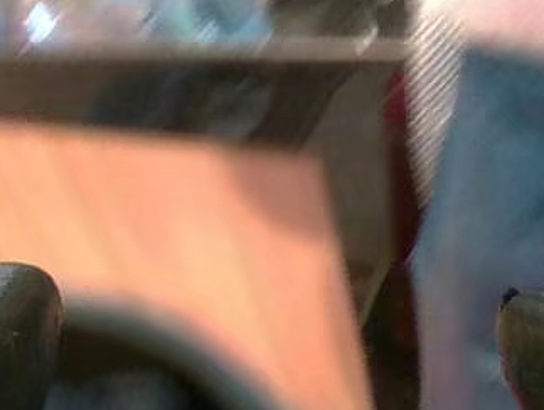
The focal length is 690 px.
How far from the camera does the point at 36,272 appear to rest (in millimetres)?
98

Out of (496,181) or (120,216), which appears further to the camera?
(120,216)

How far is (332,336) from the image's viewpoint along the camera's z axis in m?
0.73

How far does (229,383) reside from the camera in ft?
0.70

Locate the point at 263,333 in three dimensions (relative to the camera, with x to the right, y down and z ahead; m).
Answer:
(-0.010, 0.147, 0.786)

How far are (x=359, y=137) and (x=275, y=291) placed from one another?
25.2 centimetres

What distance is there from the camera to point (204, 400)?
0.22 metres

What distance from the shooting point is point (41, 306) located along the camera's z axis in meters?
0.09

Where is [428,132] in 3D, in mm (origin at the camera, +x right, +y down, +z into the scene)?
(95, -44, 426)

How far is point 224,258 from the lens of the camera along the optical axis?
0.72m

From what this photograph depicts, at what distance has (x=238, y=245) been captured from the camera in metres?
0.69

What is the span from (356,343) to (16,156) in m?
0.44

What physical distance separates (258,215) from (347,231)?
90 mm

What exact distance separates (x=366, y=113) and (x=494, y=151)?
15.8 centimetres

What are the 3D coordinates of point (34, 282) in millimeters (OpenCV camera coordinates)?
(-33, 11, 94)

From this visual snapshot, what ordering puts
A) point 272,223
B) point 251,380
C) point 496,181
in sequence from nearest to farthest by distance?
point 251,380, point 496,181, point 272,223

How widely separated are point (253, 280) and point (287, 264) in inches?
2.43

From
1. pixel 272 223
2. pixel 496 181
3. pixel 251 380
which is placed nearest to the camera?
pixel 251 380

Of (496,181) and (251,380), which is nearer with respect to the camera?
(251,380)

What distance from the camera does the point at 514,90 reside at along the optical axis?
314 mm

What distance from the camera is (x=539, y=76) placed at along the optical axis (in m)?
0.30

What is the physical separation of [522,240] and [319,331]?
393mm
